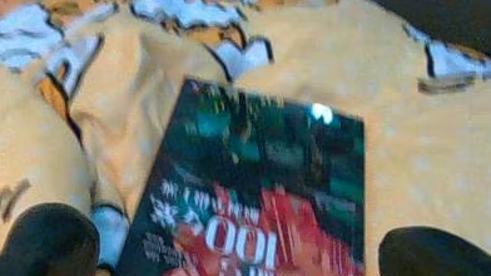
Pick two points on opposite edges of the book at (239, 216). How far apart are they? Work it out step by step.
Real size ≈ 13.8 cm
Edges: (145, 189), (363, 252)
Apparent size = sqrt((363 - 145)^2 + (252 - 189)^2) = 227 px
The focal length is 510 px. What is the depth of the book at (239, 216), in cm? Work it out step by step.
Depth = focal length * real size / apparent size = 510 * 13.8 / 227 = 31.0 cm
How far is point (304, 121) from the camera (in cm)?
38.2
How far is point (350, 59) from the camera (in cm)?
47.2
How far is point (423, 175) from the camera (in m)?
0.344
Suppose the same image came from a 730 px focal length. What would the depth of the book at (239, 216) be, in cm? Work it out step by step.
Depth = focal length * real size / apparent size = 730 * 13.8 / 227 = 44.4 cm
